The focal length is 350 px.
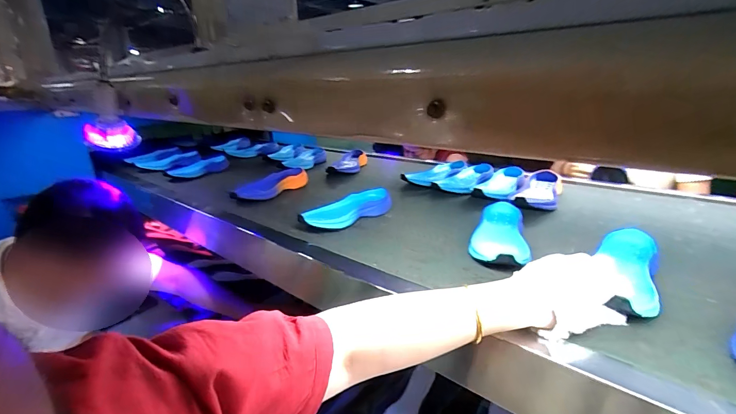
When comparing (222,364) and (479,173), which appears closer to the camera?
(222,364)

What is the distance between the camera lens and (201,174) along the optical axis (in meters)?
1.263

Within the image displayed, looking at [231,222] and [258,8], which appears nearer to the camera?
[231,222]

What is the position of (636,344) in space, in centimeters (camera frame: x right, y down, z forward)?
(29.7, 15.2, 39.2)

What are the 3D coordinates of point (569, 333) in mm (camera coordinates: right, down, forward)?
(221, 140, 390)

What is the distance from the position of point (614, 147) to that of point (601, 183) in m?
0.922

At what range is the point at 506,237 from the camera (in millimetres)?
603

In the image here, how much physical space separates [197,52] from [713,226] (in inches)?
38.61

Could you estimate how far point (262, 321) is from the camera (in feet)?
0.914

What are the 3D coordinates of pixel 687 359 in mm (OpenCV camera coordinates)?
(331, 158, 368)

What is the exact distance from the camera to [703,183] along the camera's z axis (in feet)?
3.706

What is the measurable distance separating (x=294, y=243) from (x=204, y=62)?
32.9cm

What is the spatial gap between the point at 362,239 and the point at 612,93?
0.518 meters

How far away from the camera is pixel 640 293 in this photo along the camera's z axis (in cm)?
42.5

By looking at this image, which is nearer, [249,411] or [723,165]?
[723,165]

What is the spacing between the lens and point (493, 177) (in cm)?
97.3

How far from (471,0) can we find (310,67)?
0.463 m

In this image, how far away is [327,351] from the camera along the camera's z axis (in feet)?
0.978

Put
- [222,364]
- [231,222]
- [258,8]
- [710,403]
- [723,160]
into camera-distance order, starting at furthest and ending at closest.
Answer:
[258,8] → [231,222] → [710,403] → [222,364] → [723,160]

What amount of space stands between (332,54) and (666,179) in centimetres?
133.5

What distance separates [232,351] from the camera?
0.236 m

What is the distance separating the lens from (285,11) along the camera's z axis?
0.906 m

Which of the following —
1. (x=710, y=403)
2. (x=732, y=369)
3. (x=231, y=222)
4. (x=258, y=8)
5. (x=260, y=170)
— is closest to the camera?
(x=710, y=403)
